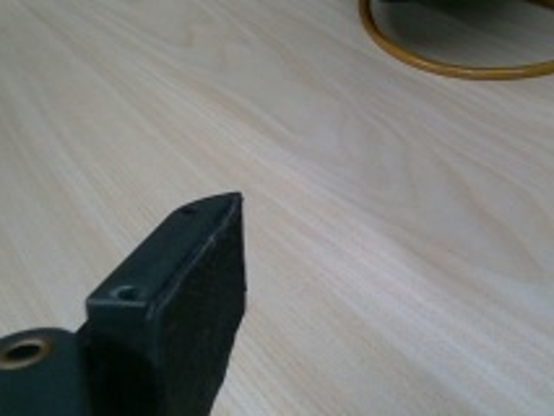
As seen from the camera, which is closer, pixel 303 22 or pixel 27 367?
pixel 27 367

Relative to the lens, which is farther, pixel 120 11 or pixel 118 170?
pixel 120 11

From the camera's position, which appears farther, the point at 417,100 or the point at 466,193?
the point at 417,100

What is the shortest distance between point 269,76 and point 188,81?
0.151ft

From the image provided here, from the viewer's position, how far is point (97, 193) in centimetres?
27.5

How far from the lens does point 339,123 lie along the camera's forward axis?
25.9 centimetres

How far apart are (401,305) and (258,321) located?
5.1 cm

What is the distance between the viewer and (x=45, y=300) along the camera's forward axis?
243 millimetres

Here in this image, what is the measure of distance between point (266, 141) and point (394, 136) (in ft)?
0.20

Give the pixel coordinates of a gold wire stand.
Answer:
[513, 14]

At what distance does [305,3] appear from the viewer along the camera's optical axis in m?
0.33

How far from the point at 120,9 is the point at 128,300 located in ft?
1.16

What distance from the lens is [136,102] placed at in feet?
1.03

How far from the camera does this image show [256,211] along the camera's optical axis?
0.24 meters

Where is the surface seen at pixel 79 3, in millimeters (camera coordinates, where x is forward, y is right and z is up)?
(405, -132, 139)

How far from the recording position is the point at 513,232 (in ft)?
0.65

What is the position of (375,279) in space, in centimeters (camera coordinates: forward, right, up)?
(20.3, 3.6, -2.6)

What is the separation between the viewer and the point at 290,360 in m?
0.19
